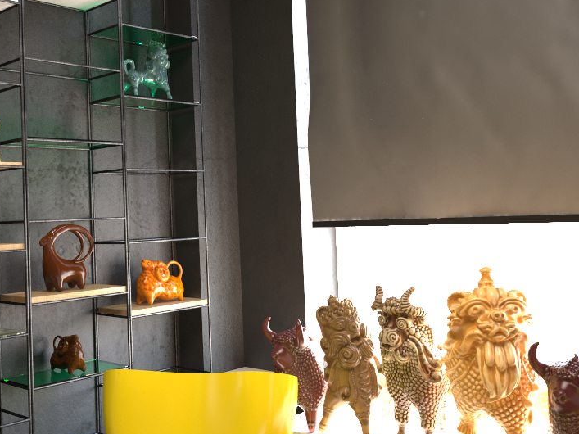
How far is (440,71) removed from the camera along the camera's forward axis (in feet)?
10.2

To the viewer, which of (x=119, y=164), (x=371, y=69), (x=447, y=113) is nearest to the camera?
(x=447, y=113)

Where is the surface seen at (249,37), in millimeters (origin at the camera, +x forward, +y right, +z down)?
(3836, -214, -964)

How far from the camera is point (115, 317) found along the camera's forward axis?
351cm

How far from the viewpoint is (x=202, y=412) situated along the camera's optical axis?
232 cm

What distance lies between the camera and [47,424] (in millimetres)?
3225

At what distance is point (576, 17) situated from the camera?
2765mm

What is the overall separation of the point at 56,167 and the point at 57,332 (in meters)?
0.75

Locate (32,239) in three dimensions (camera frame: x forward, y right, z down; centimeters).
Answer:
(318, -115, 10)

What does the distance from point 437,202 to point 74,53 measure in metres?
1.82

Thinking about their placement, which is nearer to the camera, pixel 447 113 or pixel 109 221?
pixel 447 113

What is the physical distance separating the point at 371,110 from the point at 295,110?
45 centimetres

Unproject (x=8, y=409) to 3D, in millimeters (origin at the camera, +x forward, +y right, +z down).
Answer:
(3081, -1205, 828)

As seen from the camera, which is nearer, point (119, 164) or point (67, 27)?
point (67, 27)

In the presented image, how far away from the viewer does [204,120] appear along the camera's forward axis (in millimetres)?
3752

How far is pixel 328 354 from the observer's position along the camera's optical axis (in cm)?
271

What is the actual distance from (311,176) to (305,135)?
236mm

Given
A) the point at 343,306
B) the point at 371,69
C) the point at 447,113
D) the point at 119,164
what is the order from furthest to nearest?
the point at 119,164, the point at 371,69, the point at 447,113, the point at 343,306

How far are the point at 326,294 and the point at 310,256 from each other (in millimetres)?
232

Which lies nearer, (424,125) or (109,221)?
(424,125)

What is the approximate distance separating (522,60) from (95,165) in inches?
77.4

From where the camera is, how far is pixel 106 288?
316 cm

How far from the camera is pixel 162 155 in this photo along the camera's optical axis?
12.4 feet
